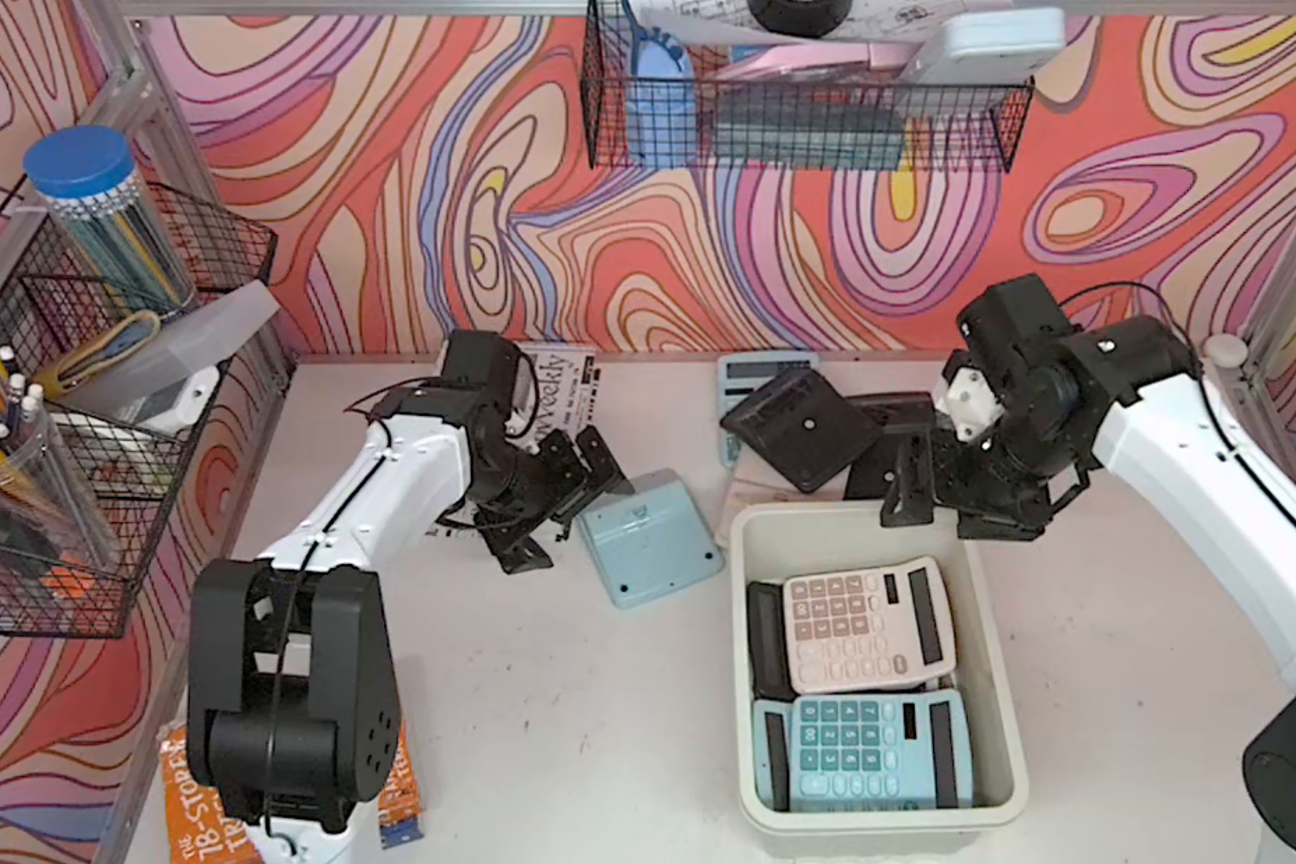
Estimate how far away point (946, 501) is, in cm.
73.6
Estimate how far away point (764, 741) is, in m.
0.865
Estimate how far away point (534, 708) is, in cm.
94.8
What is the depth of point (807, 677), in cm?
90.0
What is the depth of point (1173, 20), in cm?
96.4
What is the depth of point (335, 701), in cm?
51.8
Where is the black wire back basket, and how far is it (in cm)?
(648, 106), 80.9 cm
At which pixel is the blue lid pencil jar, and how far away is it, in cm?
(88, 176), 70.3 cm
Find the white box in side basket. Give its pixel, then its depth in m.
(166, 384), 0.736 m
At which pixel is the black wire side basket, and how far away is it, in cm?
(20, 464), 62.5 cm
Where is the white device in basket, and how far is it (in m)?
(986, 43), 0.719 m
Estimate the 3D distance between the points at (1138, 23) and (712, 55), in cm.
42.6
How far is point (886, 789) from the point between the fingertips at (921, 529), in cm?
21.2
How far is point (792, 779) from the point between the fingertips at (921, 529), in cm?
23.1
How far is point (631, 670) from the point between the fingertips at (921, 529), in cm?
31.7
